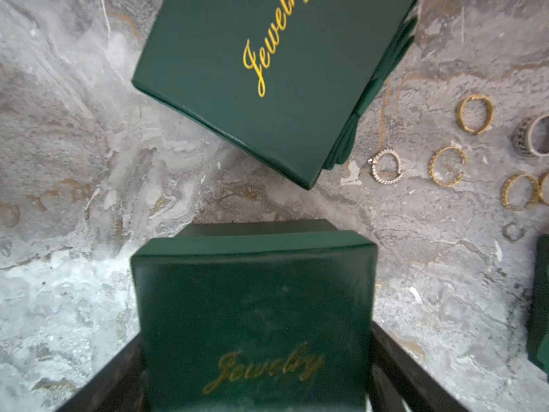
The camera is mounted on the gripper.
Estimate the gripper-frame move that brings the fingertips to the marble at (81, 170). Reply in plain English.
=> 4.1 in to the left, 1.8 in up and 2.4 in forward in the hand's frame.
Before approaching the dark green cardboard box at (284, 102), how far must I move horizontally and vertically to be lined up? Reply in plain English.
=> Needs 0.3 in to the right and 3.2 in up to point at the dark green cardboard box at (284, 102).
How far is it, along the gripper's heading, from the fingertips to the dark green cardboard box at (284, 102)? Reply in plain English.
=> Approximately 1.5 in.
